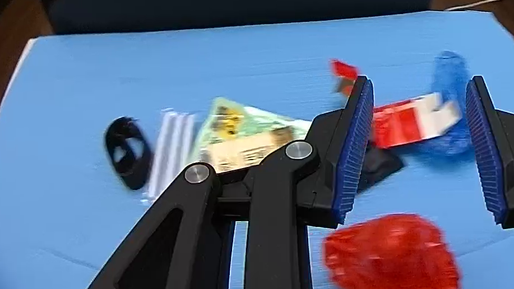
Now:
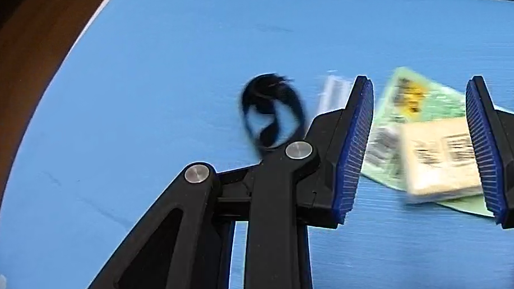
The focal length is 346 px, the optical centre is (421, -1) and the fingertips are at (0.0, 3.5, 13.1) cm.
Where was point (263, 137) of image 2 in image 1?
[120, 168]
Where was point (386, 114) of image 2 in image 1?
[206, 138]
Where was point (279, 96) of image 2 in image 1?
[132, 134]
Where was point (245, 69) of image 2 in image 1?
[109, 116]
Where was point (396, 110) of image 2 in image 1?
[214, 134]
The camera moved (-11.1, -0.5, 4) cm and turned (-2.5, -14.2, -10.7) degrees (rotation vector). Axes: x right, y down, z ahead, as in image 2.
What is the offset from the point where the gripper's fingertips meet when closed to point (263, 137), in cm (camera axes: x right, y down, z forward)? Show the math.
Match in image 1: (120, 168)
Lens distortion: too large to triangulate
Estimated depth ≈ 19.5 cm
Right of the camera ≈ -10.2 cm
Down from the camera ≈ 8.9 cm
Offset = (right, down, depth) - fingertips = (-10.2, 8.9, 19.5) - (0.0, 3.5, 13.1) = (-10.2, 5.4, 6.4) cm
Between the fingers? no
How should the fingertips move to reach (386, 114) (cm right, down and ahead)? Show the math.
Match in image 1: (206, 138)
Lens distortion: too large to triangulate
Estimated depth ≈ 23.9 cm
Right of the camera ≈ -2.5 cm
Down from the camera ≈ 8.3 cm
Offset = (right, down, depth) - fingertips = (-2.5, 8.3, 23.9) - (0.0, 3.5, 13.1) = (-2.5, 4.8, 10.8) cm
Between the fingers? no
